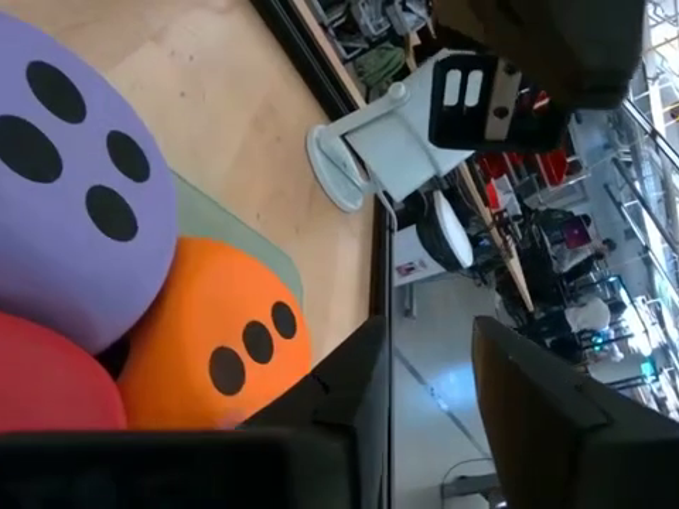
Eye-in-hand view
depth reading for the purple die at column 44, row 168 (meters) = 0.12
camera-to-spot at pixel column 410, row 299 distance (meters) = 3.06
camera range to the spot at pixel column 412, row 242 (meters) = 2.27
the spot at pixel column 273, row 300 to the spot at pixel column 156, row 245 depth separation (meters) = 0.05
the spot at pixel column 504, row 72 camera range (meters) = 0.16
